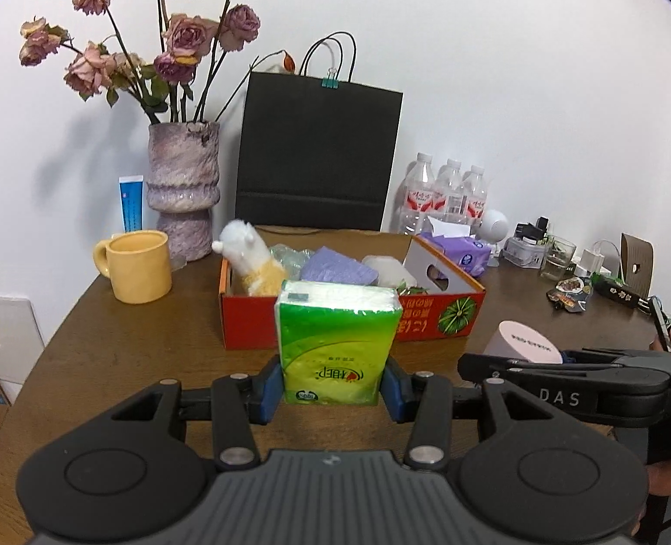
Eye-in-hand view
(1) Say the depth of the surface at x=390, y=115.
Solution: 19.4 in
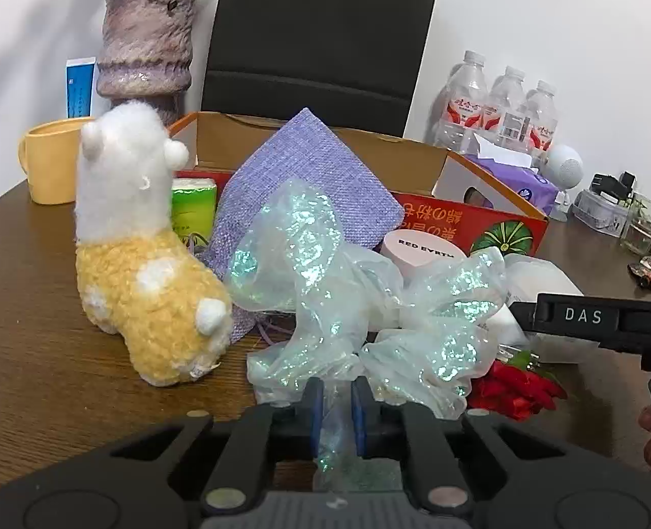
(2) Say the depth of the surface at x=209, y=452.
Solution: 3.1 in
